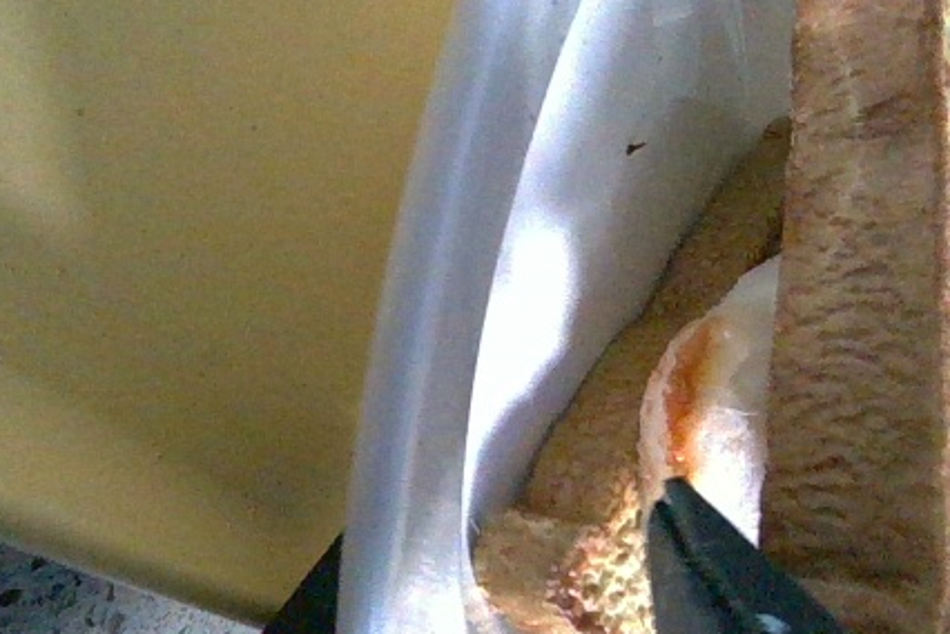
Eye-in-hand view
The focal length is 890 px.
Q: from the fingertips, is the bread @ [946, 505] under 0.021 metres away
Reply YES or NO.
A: NO
